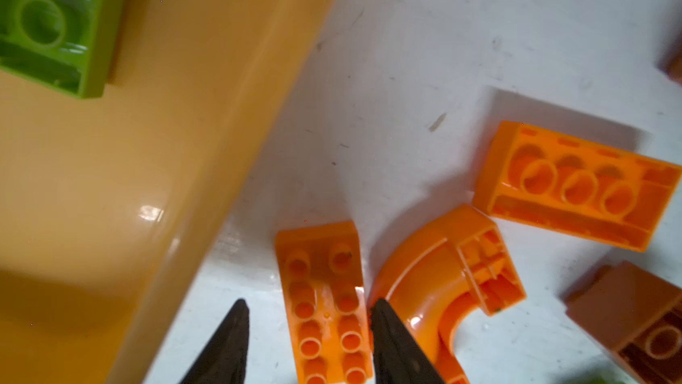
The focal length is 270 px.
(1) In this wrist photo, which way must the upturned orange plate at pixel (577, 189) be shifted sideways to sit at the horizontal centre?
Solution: Left.
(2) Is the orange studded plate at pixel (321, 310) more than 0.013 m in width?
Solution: Yes.
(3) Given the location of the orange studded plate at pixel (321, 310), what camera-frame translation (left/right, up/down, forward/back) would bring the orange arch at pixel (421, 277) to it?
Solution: 0.038 m to the left / 0.013 m down / 0.001 m forward.
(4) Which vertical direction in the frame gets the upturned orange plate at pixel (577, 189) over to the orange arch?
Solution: Down.
